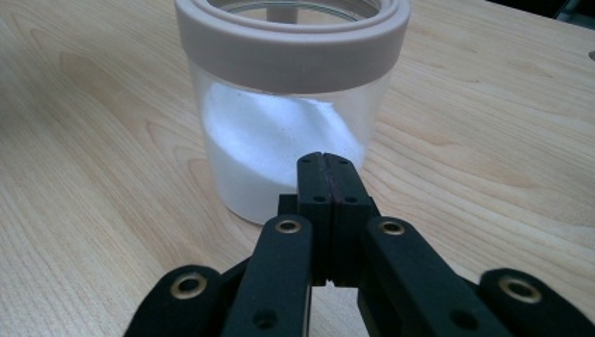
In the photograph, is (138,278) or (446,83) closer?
(138,278)

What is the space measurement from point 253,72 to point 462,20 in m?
0.368

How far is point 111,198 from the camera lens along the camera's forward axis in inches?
5.92

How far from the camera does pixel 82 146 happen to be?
0.570 ft

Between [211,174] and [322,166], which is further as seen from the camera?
[211,174]

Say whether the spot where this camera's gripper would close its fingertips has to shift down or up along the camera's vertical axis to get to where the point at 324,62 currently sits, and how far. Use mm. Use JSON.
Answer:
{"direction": "up", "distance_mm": 35}

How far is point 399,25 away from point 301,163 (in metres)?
0.051

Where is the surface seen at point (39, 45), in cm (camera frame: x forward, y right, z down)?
(25.0, -21.2, -10.1)

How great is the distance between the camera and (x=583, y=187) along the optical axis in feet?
0.582

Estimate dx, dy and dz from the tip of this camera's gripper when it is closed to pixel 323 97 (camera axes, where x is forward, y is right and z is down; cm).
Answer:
(-1.8, -0.1, -2.8)

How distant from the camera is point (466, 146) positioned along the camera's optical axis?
19.6 centimetres

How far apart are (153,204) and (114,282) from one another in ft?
0.131

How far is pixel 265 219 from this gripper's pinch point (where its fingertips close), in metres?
0.040

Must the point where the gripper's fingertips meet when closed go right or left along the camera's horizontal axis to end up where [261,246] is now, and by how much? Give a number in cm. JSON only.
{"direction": "left", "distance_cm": 1.6}

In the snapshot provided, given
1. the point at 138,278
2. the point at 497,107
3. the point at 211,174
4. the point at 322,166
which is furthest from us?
the point at 497,107

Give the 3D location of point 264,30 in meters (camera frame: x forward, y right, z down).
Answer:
(0.080, -0.008, -0.036)

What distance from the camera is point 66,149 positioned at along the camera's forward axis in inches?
6.74

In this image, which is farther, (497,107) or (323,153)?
(497,107)

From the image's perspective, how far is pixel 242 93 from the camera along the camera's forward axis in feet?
0.314

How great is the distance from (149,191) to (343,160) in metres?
0.105

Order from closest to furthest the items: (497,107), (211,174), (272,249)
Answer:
1. (272,249)
2. (211,174)
3. (497,107)

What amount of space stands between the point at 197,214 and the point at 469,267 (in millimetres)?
129

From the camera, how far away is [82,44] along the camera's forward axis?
0.257 m

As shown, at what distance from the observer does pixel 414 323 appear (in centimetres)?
5.0

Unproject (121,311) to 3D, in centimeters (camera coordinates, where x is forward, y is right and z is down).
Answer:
(11.5, -6.7, 5.4)

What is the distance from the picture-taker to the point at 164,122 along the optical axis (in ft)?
0.632

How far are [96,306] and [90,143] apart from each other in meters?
0.099
